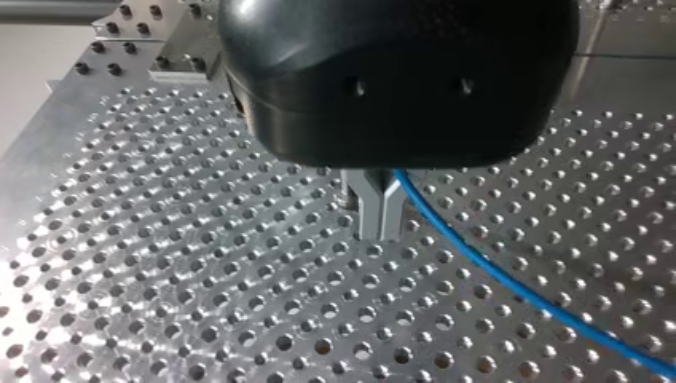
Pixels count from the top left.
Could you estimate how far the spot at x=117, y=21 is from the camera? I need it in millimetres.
It's roughly 450 millimetres from the lens.
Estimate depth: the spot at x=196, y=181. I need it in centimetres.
Around 32.2 centimetres.
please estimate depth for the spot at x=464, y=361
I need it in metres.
The camera is 0.239 metres from the spot at x=464, y=361.
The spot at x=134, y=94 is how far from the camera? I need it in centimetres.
It's 38.2 centimetres away.
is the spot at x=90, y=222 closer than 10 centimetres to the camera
no
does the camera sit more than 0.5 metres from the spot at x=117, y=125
no
